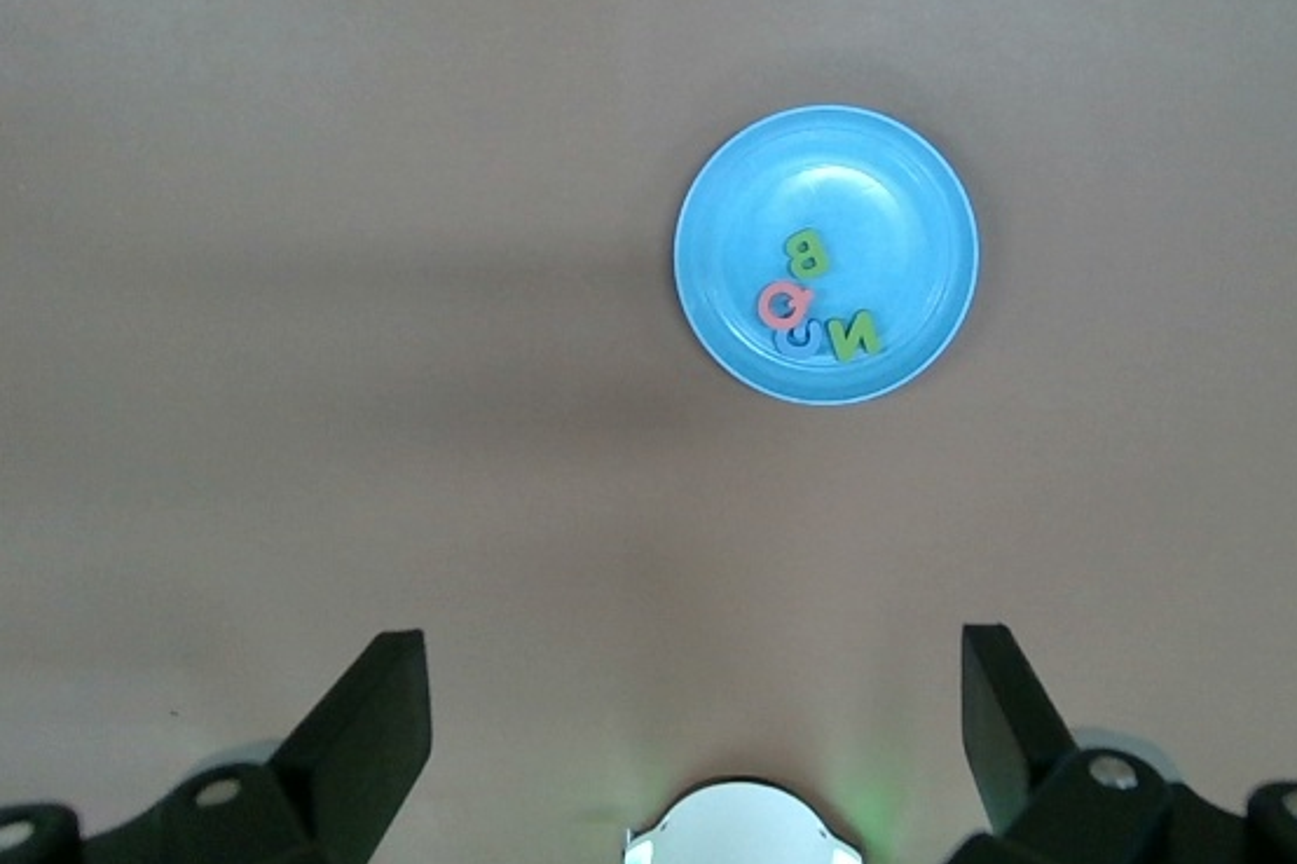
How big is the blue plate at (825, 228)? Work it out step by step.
Actual size ≈ 19.7 cm
Opposite edges: (719, 361), (933, 148)
Apparent size = √((933 - 719)² + (361 - 148)²) = 302 px
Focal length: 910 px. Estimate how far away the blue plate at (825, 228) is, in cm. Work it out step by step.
Distance = focal length × actual size / apparent size = 910 × 19.7 / 302 = 59.4 cm
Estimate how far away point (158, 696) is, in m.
0.718
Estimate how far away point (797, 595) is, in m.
0.671
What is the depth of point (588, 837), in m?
0.729
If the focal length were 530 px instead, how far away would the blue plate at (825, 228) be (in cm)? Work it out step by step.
Distance = focal length × actual size / apparent size = 530 × 19.7 / 302 = 34.6 cm
